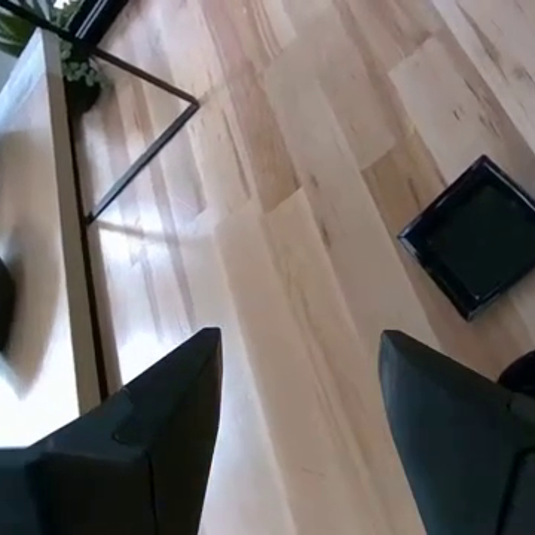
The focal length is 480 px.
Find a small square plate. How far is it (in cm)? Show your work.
Pixel: (485, 235)
Edge pixels: (435, 283), (528, 195)
Apparent size = √((528 − 435)² + (283 − 195)²) = 128 px
Real size ≈ 6.6 cm
Depth = focal length × real size / apparent size = 480 × 6.6 / 128 = 24.8 cm
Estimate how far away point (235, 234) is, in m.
0.401
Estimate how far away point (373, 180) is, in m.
0.321
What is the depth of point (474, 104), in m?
0.284
